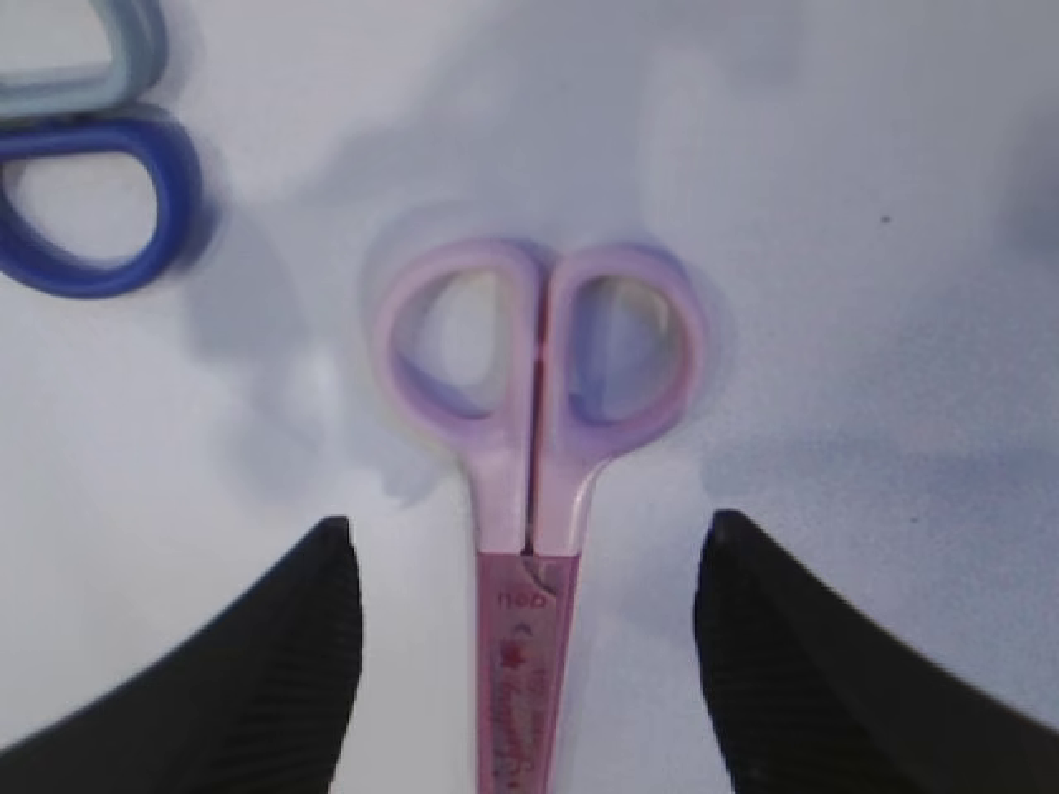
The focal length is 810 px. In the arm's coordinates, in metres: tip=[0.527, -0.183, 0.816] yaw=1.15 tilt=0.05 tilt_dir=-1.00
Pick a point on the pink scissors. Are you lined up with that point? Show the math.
Pink scissors: at (533, 445)
Spot straight below the gripper: (526, 468)
Gap right in the picture ≈ 0.002 m
Gap up in the picture ≈ 0.003 m
Picture right, in the arm's axes = (cos(yaw), sin(yaw)) = (cos(1.15), sin(1.15)) = (0.408, 0.913)
Picture up, in the arm's axes = (-sin(yaw), cos(yaw)) = (-0.913, 0.408)
Move = gap right × picture right + gap up × picture up = 0.002 × (0.408, 0.913) + 0.003 × (-0.913, 0.408) = (-0.002, 0.003) m
Target = tip + move = (0.527, -0.183) + (-0.002, 0.003) = (0.525, -0.180) m
Length of the move = √((-0.002)² + 0.003²) = 0.004 m
Lined up (within 0.02 m)? 0.004 < 0.02, so yes
